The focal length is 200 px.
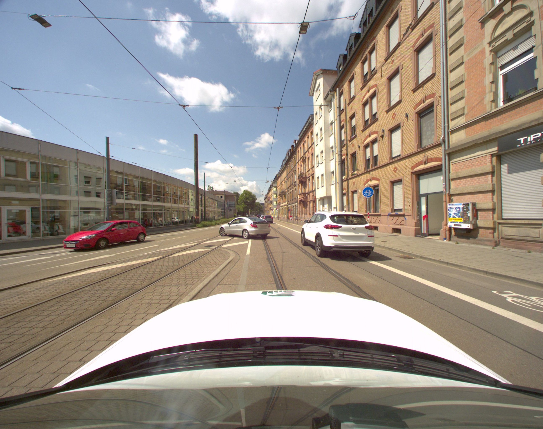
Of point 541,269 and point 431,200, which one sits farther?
point 431,200

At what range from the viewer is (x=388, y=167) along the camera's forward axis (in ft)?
43.0

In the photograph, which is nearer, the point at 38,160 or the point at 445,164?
the point at 445,164

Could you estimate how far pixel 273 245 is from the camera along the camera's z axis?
10084 mm

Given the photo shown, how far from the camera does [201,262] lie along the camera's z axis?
666cm

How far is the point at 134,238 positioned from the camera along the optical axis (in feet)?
41.3

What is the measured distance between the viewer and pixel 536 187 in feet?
21.4

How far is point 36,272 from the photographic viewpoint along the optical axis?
6212 millimetres

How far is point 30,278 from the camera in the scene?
549 cm

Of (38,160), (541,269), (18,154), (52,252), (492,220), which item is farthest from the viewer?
(38,160)

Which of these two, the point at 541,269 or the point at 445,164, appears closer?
the point at 541,269

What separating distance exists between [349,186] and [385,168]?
525cm

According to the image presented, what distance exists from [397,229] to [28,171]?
28.6 m

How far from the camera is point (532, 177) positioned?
6589 mm

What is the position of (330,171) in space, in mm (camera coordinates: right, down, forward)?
(6288, -4698, 23135)

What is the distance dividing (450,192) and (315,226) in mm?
6459

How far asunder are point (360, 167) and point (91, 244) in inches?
722

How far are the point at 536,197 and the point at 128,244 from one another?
18450 mm

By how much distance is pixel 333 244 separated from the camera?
6.35 meters

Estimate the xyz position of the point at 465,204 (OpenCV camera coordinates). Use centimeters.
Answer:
(753, -34, 805)

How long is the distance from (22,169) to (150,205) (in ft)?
34.8

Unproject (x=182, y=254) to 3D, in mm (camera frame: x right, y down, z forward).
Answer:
(-3661, 1593, 8032)

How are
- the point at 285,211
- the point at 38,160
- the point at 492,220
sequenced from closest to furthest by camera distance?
the point at 492,220 < the point at 38,160 < the point at 285,211
